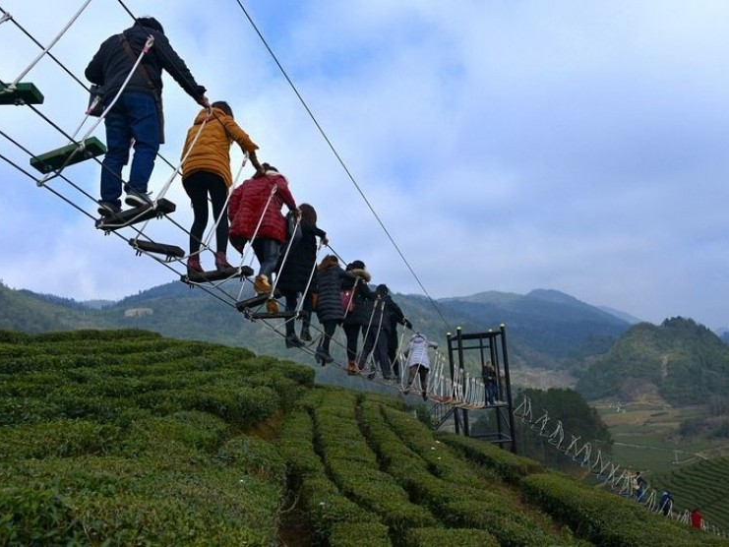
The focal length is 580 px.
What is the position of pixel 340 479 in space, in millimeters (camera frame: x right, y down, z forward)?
(-344, 2991, 8387)

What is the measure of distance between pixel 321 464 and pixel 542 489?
4705 mm

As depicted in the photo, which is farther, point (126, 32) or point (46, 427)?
point (46, 427)

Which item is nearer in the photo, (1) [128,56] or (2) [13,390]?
(1) [128,56]

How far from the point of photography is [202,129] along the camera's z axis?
508 cm

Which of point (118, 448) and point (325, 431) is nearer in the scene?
point (118, 448)

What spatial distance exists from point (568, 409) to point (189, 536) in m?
52.8

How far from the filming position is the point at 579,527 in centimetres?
959

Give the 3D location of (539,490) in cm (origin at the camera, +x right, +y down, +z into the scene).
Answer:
(335, 416, 1112)

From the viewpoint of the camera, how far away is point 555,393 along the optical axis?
174ft

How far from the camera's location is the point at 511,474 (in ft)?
42.8

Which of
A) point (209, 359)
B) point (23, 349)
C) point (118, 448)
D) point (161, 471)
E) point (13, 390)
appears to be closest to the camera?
point (161, 471)

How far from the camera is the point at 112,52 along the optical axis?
4.48 meters

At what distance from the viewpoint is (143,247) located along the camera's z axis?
15.1 feet

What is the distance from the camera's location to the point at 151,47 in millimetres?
4435

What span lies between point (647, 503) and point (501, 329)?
9839 mm

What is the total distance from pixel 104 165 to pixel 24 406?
17.7 feet

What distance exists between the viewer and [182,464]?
611 cm

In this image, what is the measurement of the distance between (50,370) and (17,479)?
754 cm

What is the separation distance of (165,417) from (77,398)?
1.32 m

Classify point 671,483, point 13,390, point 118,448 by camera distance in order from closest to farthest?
point 118,448, point 13,390, point 671,483

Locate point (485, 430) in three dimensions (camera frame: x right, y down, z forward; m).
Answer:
(9.93, 12.90, 47.64)

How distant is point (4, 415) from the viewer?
7.51m
